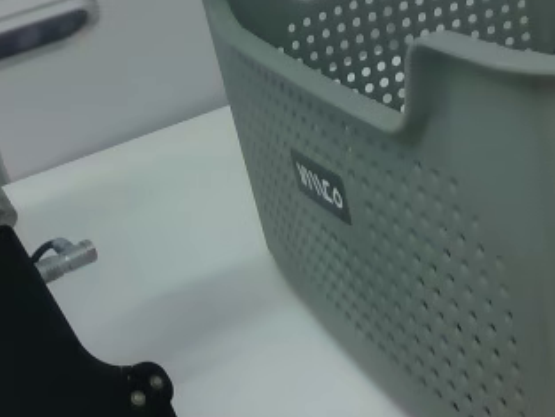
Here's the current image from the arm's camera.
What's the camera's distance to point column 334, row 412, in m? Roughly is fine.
0.51 metres.
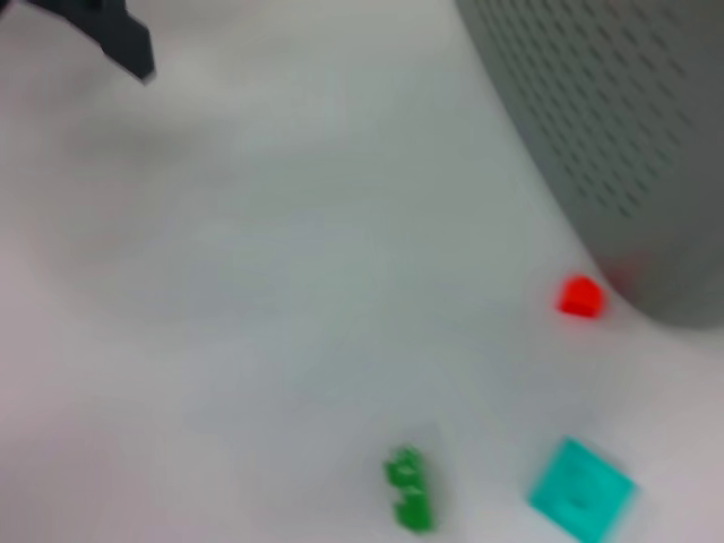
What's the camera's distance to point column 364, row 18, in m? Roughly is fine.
0.39 metres.
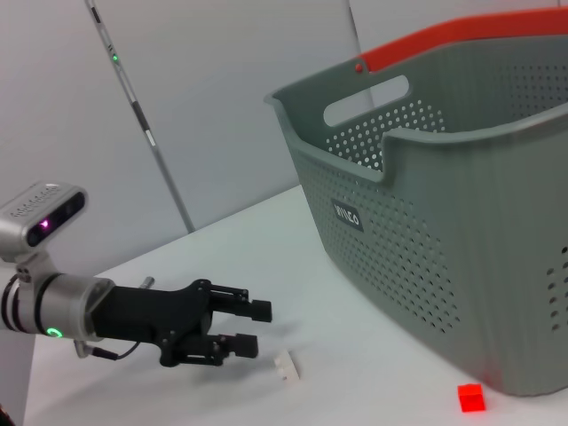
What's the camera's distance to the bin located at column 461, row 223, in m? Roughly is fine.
0.31 metres.
